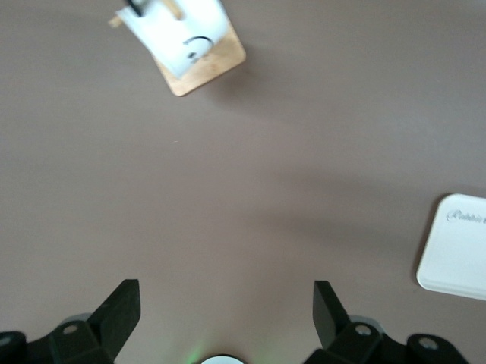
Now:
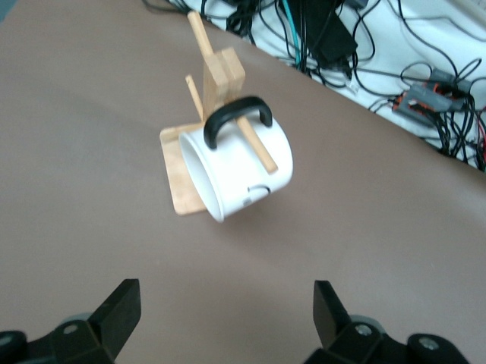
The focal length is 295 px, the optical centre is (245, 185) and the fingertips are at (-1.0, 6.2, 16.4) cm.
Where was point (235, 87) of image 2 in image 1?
out of view
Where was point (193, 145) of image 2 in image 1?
[126, 19]
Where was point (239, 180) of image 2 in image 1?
[173, 38]
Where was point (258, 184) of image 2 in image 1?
[192, 37]
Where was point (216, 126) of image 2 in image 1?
out of view
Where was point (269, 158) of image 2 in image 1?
[173, 5]
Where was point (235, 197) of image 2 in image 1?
[178, 55]
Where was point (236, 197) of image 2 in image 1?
[179, 55]
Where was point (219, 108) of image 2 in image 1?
out of view
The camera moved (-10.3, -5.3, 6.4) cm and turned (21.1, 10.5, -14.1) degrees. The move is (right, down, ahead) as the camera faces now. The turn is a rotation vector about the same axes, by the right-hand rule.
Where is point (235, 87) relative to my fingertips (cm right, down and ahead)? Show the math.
Match in image 1: out of view, so can't triangulate
Depth by eye ≈ 23.5 cm
Right of the camera = (x − centre x) × depth / focal length = (235 − 245) × 23.5 / 295 = -0.8 cm
Down from the camera = (y − centre y) × depth / focal length = (87 − 185) × 23.5 / 295 = -7.8 cm
Offset = (right, down, depth) − fingertips = (-0.8, -7.8, 23.5) − (-1.0, 6.2, 16.4) = (0.2, -14.0, 7.1) cm
If I closed now, would that point be between the fingertips? no
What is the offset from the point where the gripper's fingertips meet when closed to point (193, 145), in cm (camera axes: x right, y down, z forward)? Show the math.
Match in image 1: (126, 19)
Lens distortion: small
With the camera's turn undone = (126, 19) rotated by (-21.1, -10.5, 14.1) degrees = (110, 107)
Shift in x = 110 − 193 = -83 px
Pixels from centre = 110 − 245 = -135 px
Depth = (focal length × move right − pixels from centre × move ahead) / shift = (295 × (-10.3) − (-135) × 6.4) / (-83) = (-3038.5 − (-864)) / (-83) = -2174.5 / (-83) = 26.2 cm
Right of the camera = (x − centre x) × depth / focal length = (193 − 245) × 26.2 / 295 = -4.6 cm
Down from the camera = (y − centre y) × depth / focal length = (145 − 185) × 26.2 / 295 = -3.6 cm
Offset = (right, down, depth) − fingertips = (-4.6, -3.6, 26.2) − (-1.0, 6.2, 16.4) = (-3.6, -9.8, 9.8) cm
If I closed now, would that point be between the fingertips? no
